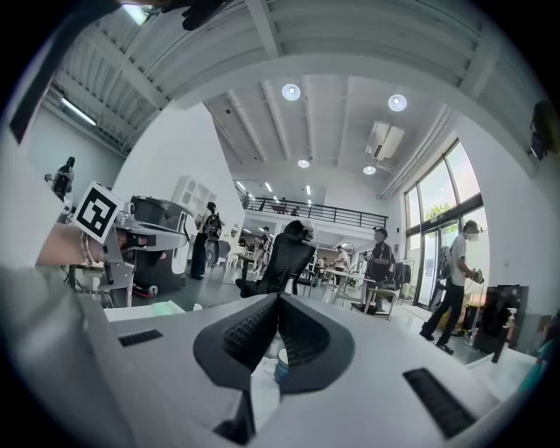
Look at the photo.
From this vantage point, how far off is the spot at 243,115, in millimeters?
4435mm
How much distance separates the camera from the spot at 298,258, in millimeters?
1232mm
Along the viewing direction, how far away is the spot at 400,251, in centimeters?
421.4cm
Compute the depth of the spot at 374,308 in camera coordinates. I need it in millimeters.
1164mm
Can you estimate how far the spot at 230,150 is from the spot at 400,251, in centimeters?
963.8cm
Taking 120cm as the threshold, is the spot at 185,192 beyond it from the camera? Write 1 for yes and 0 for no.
1
